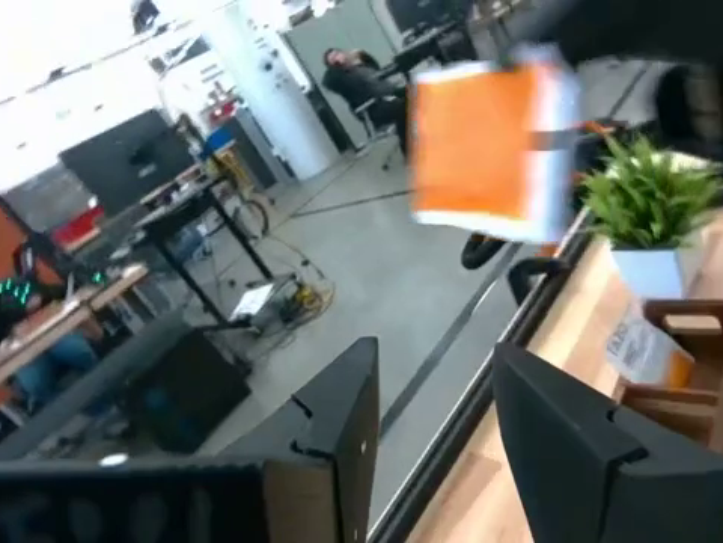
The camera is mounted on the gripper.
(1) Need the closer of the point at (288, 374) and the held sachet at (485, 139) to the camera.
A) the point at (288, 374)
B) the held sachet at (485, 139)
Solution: B) the held sachet at (485, 139)
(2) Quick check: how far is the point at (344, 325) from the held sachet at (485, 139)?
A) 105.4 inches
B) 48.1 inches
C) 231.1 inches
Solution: A) 105.4 inches
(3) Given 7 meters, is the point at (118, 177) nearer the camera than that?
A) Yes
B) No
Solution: A) Yes
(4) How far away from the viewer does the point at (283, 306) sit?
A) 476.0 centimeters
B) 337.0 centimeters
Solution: B) 337.0 centimeters
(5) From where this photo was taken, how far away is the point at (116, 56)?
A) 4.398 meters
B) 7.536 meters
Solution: A) 4.398 meters
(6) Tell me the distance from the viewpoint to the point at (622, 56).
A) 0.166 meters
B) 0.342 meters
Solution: A) 0.166 meters
